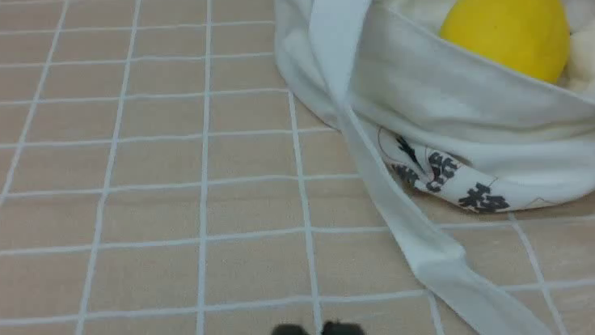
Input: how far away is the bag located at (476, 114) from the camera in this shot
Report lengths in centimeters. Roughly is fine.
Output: ~31 cm
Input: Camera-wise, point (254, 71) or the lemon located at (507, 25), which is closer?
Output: the lemon located at (507, 25)
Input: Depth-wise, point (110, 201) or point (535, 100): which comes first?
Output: point (535, 100)
